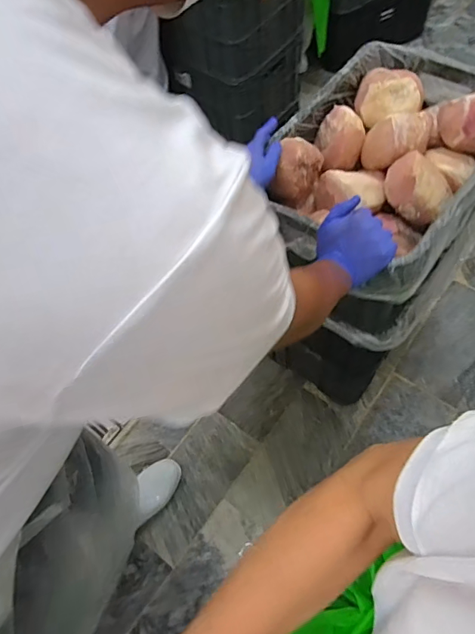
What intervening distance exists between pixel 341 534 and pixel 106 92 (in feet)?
0.899

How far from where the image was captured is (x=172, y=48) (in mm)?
1334

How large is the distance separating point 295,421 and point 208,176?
1.195 m

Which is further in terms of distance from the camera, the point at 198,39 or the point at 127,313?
the point at 198,39

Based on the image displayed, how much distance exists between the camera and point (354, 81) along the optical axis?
3.079ft

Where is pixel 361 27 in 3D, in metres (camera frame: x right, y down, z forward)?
(0.496, -1.154, 1.791)

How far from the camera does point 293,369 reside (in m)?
1.369

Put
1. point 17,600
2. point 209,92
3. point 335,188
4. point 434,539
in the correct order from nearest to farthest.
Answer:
point 434,539
point 17,600
point 335,188
point 209,92

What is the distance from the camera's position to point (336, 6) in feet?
5.501

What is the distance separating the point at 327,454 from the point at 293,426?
0.397 feet

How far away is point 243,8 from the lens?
1139 millimetres

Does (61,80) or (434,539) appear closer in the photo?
(61,80)

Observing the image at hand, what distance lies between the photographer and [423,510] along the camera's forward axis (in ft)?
0.756

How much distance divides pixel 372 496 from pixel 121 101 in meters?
0.257

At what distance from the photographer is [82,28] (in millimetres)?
187

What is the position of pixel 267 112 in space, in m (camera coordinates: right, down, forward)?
(0.094, -0.650, 1.429)

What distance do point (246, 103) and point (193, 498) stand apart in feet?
3.835

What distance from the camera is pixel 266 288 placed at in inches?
9.81

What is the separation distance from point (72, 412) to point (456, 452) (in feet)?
0.657

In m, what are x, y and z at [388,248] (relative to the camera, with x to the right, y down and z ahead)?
(0.232, -0.106, 0.689)

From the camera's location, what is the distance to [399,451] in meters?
0.287

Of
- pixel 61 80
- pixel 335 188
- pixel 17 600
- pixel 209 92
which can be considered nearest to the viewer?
pixel 61 80

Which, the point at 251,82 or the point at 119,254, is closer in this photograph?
the point at 119,254
